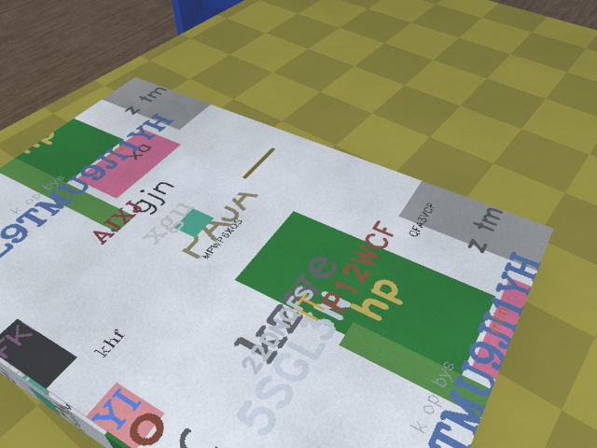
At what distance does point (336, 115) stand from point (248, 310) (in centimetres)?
13.8

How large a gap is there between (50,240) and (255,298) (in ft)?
0.265

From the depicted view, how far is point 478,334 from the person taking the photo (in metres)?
0.171

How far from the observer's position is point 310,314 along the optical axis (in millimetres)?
177

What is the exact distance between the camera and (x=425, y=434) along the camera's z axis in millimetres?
149

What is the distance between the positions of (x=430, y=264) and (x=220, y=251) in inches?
2.93

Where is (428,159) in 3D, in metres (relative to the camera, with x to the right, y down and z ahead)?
(0.061, -0.030, 0.256)

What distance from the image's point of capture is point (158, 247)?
0.647ft

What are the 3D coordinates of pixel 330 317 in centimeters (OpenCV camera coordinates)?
(1.0, 3.0, 17.6)

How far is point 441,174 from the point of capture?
24.9 cm

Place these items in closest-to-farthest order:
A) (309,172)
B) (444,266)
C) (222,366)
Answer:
(222,366)
(444,266)
(309,172)

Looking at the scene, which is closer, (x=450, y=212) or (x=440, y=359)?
(x=440, y=359)

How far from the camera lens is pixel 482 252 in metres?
0.194

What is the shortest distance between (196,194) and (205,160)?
0.021 meters

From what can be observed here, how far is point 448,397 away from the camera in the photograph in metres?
0.157

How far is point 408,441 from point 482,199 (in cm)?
12.4

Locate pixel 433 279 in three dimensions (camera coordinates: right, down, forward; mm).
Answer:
(46, 19, 186)

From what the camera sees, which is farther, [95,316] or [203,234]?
[203,234]

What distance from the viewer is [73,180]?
0.223 m

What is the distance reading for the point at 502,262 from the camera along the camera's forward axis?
0.626ft

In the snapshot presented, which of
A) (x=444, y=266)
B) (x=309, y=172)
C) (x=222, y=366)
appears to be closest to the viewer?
(x=222, y=366)

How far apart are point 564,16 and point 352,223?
200.4 centimetres
